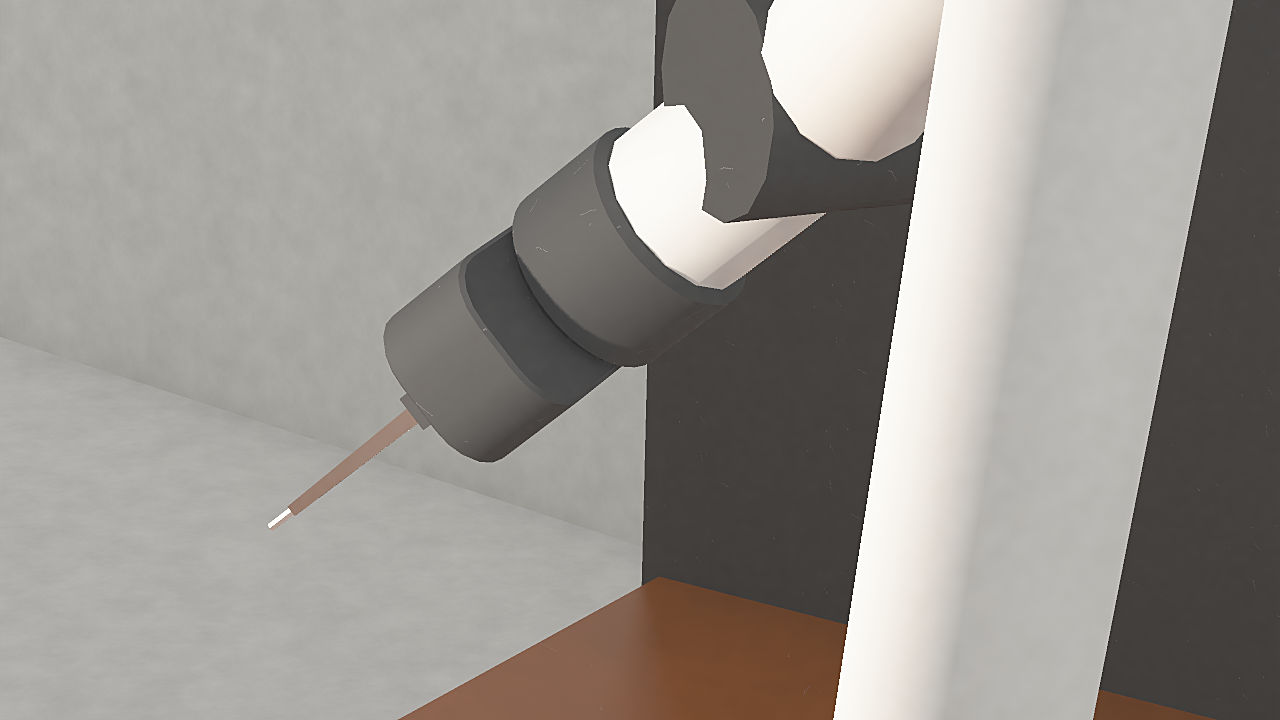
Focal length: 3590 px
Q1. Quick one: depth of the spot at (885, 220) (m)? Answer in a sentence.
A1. It's roughly 1.99 m from the lens.

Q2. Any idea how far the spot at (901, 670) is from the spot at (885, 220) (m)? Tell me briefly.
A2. Close to 1.23 m.

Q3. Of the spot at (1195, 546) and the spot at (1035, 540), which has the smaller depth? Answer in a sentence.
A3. The spot at (1035, 540) is nearer the lens.

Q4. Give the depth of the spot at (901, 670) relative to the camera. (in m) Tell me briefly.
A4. Roughly 0.77 m.

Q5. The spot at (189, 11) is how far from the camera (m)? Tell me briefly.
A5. Close to 5.09 m.

